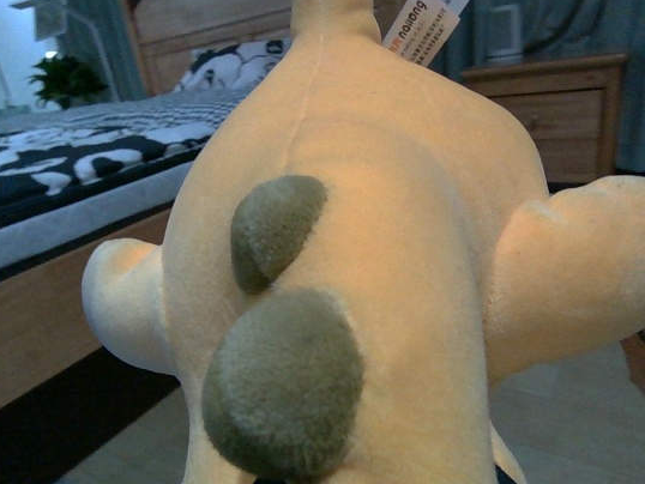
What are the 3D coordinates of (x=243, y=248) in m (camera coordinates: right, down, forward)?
(-0.011, 0.001, 0.068)

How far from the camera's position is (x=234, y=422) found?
5.3cm

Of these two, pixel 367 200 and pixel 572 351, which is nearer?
pixel 367 200

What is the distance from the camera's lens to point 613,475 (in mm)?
723

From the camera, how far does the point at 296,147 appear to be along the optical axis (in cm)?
9.5

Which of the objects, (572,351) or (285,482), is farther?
(572,351)

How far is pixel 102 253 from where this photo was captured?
159 millimetres

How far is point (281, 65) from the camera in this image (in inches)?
6.06

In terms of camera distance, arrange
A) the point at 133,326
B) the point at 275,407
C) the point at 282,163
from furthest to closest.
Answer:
the point at 133,326 → the point at 282,163 → the point at 275,407

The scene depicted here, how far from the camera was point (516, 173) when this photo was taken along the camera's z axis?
0.416 ft

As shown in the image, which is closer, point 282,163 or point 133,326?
point 282,163

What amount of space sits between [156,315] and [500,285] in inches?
3.52

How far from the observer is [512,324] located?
11.1 centimetres

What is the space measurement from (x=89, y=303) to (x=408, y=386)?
128mm

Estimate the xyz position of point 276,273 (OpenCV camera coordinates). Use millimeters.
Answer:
(-7, 4, 67)

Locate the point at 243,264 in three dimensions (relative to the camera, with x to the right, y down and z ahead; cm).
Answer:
(-1.1, 0.3, 6.9)

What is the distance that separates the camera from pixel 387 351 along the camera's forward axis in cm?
6.1

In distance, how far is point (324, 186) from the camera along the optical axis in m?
0.07

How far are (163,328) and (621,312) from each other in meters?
0.12

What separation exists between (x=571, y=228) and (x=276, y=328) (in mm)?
86

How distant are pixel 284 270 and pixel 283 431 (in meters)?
0.02

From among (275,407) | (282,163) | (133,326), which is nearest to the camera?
(275,407)
